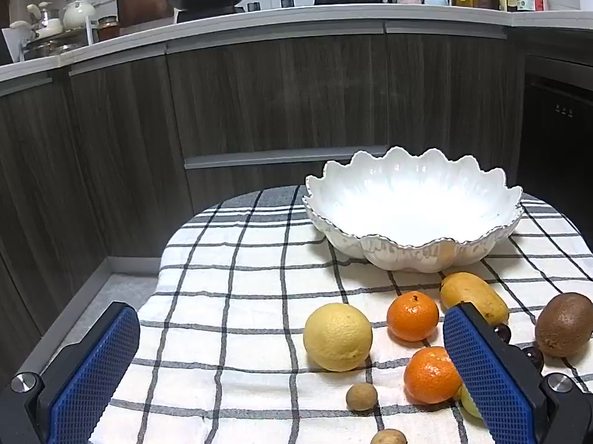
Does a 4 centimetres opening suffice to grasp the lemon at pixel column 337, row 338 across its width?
nope
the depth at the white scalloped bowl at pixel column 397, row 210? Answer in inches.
~20 inches
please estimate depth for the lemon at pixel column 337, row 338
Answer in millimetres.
~257 millimetres
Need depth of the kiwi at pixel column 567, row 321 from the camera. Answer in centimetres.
~23 centimetres
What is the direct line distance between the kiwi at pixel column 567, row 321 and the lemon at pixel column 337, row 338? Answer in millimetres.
~193 millimetres
